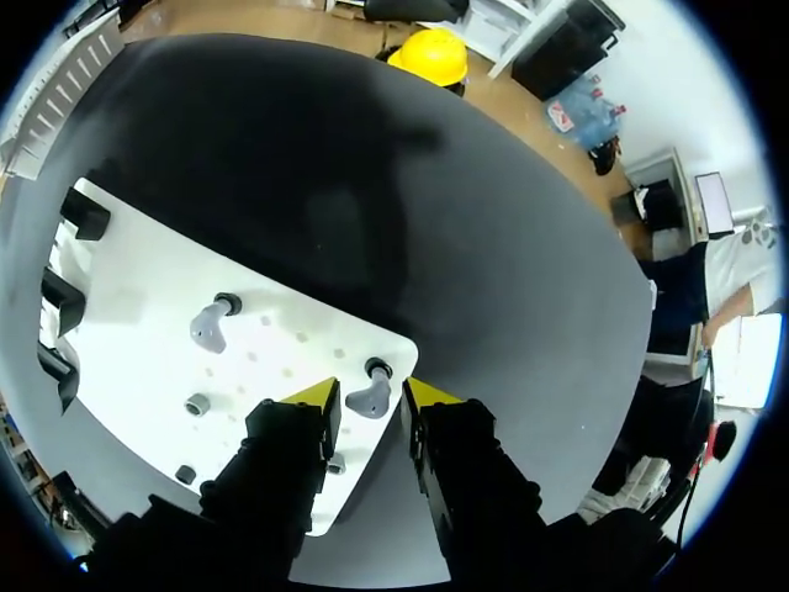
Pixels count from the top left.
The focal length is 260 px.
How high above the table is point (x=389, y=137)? It's 0.0 cm up.
